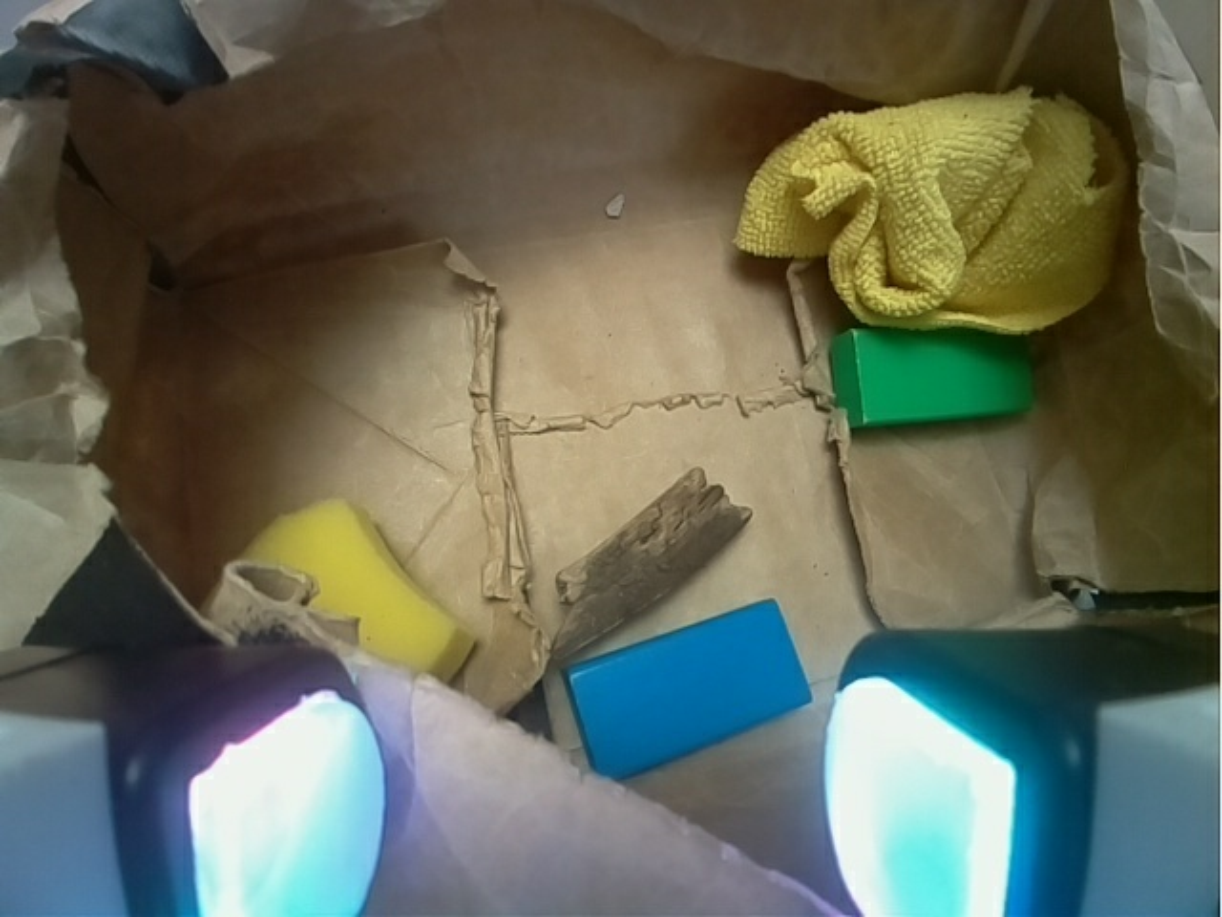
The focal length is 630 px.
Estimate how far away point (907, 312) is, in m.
0.171
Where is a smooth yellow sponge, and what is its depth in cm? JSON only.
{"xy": [333, 543], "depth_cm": 14.7}
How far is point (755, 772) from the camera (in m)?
0.171
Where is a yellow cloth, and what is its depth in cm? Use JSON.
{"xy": [965, 211], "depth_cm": 15.6}
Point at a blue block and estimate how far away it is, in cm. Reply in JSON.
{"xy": [659, 698], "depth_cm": 16.7}
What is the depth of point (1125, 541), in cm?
16.5
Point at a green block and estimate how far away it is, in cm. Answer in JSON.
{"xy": [892, 377], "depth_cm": 18.6}
